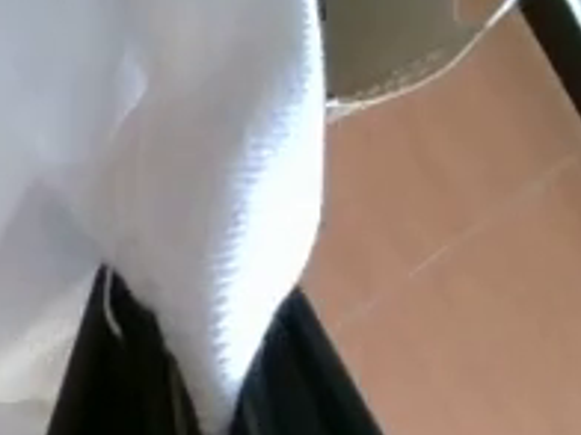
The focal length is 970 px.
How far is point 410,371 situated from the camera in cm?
151.0

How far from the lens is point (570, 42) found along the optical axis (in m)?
1.695

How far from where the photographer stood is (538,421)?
159.2cm

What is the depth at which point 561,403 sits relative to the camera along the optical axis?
63.66 inches

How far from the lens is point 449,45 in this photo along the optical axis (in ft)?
4.118

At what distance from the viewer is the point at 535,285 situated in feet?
5.378

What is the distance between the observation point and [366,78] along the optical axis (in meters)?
1.306

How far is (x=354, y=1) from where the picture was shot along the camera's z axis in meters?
1.421

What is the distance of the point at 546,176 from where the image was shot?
1.694 meters
